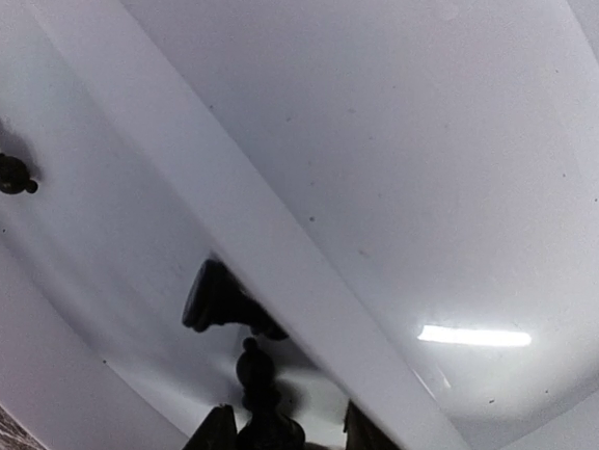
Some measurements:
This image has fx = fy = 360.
What is the Euclidean distance between the spot at pixel (x=206, y=11) and the spot at pixel (x=484, y=197)? Report lengths in inches. Just the number. -> 2.7
What is the Euclidean distance between the spot at pixel (x=203, y=349) and the spot at pixel (x=593, y=210)? Report lengths in inches. Just the number. -> 4.2
What is the Euclidean distance between the spot at pixel (x=83, y=223) and the spot at pixel (x=153, y=367)? Report lengths in inches. Just the number. -> 1.8
What is the distance between the camera and the spot at pixel (x=83, y=223)? Report lengths in inches. Just the number. -> 3.1
Of the spot at pixel (x=357, y=379) and the spot at pixel (x=593, y=210), which sits deeper in the scene? -> spot at pixel (x=357, y=379)
What distance separates the spot at pixel (x=484, y=197) from the camera? Report lengths in inches. Just the number. -> 2.7
What's the distance from my viewpoint to the spot at pixel (x=153, y=367)? Report lengths in inches. Just the number. -> 3.7
